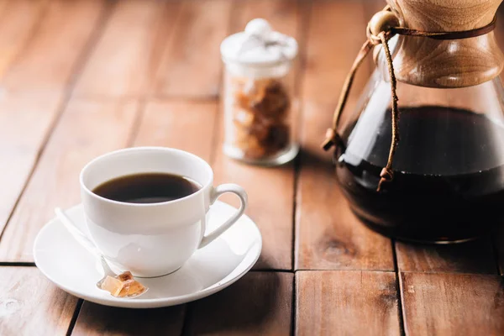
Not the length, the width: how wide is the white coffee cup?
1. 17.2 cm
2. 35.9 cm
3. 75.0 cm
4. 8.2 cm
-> 4
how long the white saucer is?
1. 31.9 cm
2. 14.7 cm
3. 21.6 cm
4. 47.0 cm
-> 2
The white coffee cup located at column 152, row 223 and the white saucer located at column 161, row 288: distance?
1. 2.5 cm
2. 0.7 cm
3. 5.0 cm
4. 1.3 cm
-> 3
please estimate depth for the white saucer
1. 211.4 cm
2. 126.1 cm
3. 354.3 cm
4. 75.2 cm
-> 4
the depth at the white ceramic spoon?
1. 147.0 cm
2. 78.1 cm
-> 2
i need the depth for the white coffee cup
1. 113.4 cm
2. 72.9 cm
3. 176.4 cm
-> 2
